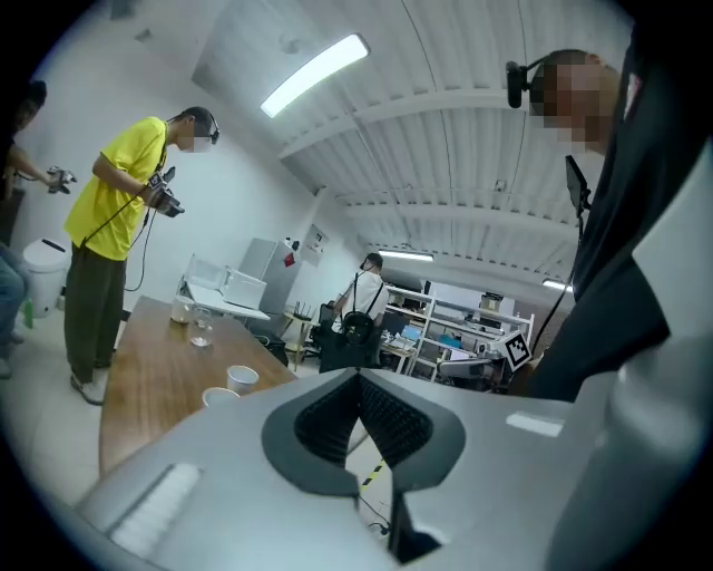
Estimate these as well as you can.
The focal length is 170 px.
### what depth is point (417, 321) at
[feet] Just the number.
10.7

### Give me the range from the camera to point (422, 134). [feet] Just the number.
4.3

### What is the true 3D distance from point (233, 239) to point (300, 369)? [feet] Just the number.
6.3

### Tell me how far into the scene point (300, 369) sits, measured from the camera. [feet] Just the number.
6.8

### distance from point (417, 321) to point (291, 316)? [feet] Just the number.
7.9

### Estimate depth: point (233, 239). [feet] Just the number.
5.9

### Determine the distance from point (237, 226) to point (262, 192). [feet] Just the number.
2.0

